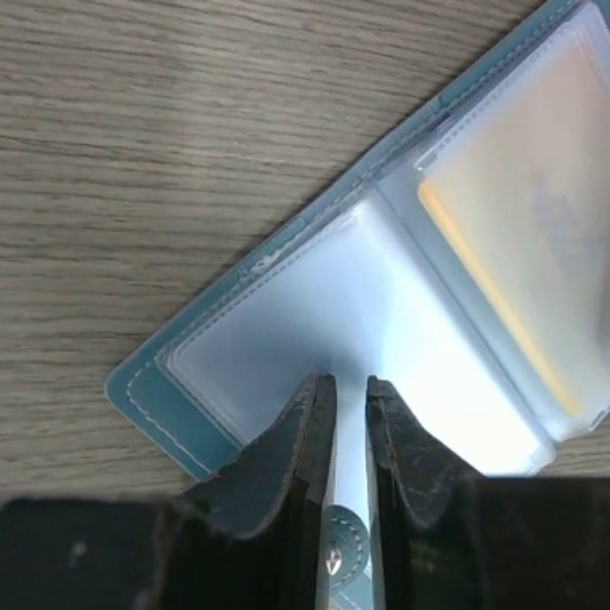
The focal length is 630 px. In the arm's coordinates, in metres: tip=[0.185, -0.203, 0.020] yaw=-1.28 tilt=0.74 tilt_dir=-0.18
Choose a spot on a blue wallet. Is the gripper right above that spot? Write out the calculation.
Blue wallet: at (526, 229)
Going straight down, the gripper lands at: (335, 384)
Offset right in the image ~ 0.046 m
Offset up in the image ~ 0.038 m
Image right, in the arm's axes = (cos(yaw), sin(yaw)) = (cos(-1.28), sin(-1.28)) = (0.287, -0.958)
Image up, in the arm's axes = (-sin(yaw), cos(yaw)) = (0.958, 0.287)
Move = offset right * image right + offset up * image up = 0.046 * (0.287, -0.958) + 0.038 * (0.958, 0.287) = (0.050, -0.033) m
Goal = tip + move = (0.185, -0.203) + (0.050, -0.033) = (0.235, -0.236) m
Length of the move = sqrt(0.050**2 + (-0.033)**2) = 0.060 m
Lined up (within 0.02 m)? 0.060 >= 0.02, so no
